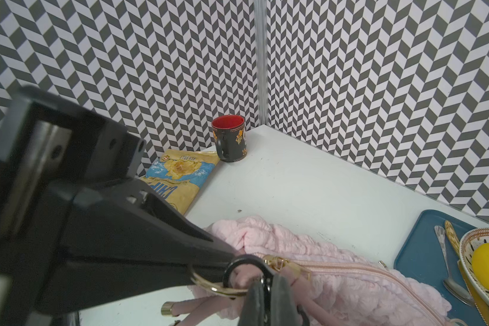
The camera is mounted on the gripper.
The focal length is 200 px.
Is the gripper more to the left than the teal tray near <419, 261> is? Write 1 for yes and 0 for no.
1
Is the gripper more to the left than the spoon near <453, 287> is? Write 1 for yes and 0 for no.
1
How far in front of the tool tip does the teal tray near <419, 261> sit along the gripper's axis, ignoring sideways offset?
8 in.
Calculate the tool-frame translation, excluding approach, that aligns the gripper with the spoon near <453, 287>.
Right 13 in and down 8 in.
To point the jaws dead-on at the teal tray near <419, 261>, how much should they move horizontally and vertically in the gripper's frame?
Right 12 in and down 8 in.
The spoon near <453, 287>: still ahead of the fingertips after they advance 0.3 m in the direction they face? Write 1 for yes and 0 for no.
0
